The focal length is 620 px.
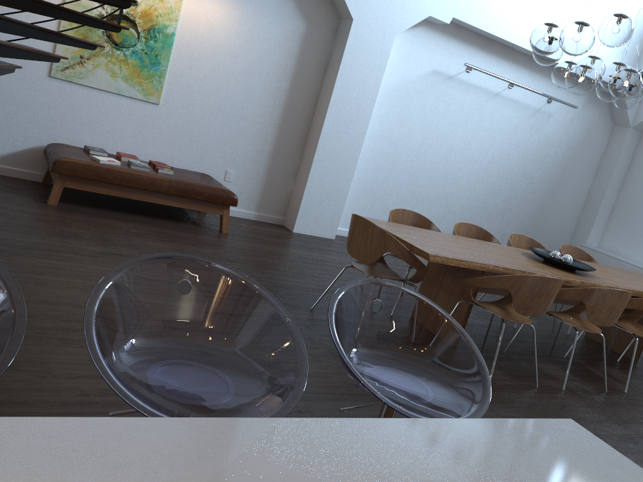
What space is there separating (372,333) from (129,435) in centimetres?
101

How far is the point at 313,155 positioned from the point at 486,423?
599 centimetres

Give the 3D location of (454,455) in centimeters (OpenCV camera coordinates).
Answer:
(28, 45, 129)

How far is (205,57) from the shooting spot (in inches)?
261

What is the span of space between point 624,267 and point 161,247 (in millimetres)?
7049

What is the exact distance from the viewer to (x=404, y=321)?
1.95 m

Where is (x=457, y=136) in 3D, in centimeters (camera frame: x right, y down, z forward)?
(187, -144, 851)

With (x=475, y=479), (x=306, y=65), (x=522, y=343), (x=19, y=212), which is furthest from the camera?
(x=306, y=65)

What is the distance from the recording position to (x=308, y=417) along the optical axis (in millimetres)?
3094

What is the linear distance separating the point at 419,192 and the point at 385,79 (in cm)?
166

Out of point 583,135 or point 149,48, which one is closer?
point 149,48

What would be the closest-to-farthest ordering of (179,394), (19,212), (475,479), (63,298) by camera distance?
1. (475,479)
2. (179,394)
3. (63,298)
4. (19,212)

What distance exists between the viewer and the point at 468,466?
1261 millimetres

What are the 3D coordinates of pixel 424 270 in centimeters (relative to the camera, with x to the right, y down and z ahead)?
(75, 21, 449)

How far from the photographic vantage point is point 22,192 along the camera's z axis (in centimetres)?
566

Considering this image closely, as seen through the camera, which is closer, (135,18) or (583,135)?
(135,18)

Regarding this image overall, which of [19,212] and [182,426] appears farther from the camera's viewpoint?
[19,212]

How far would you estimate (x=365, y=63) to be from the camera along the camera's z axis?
7187 millimetres

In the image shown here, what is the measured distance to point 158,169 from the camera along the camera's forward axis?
20.1ft

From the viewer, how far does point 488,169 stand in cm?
894

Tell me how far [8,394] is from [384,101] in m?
6.16

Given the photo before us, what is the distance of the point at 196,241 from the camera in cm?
575

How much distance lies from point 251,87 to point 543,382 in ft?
14.4
